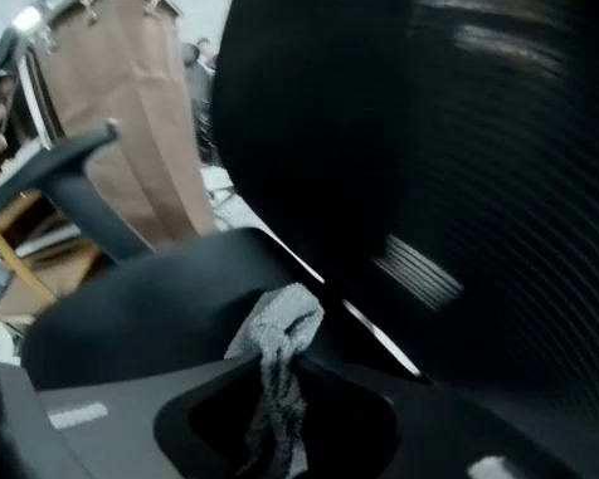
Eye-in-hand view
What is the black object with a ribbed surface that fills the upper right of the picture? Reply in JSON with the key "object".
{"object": "chair backrest"}
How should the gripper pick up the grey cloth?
Pinch a raised fold and lift gently.
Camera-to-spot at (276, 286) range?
The camera is 8.4 inches from the spot at (276, 286).
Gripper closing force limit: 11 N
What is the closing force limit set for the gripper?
11 N
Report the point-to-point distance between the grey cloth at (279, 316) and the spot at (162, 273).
It's about 7.4 inches.
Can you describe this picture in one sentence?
A crumpled grey cloth lies on the seat of a black office chair, seen close up past the dark gripper, with a tall brown bag or cover and some clutter behind.
